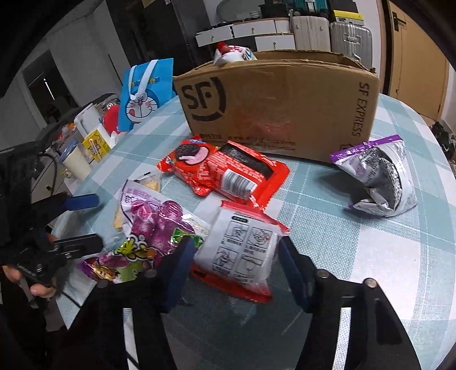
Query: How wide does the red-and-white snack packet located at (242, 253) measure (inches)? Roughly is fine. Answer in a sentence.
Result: Side to side, the width of the red-and-white snack packet located at (242, 253) is about 2 in.
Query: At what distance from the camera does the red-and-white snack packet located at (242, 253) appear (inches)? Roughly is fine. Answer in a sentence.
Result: In this image, the depth of the red-and-white snack packet located at (242, 253) is roughly 5 in.
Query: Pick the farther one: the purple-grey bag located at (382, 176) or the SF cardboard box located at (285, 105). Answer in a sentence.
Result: Depth comparison of the purple-grey bag located at (382, 176) and the SF cardboard box located at (285, 105): the farther is the SF cardboard box.
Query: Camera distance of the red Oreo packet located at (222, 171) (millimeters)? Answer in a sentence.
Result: In camera coordinates, the red Oreo packet located at (222, 171) has a depth of 166 mm.
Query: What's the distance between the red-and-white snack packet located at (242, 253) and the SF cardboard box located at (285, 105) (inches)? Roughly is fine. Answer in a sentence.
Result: The actual distance between the red-and-white snack packet located at (242, 253) and the SF cardboard box located at (285, 105) is close to 5 in.
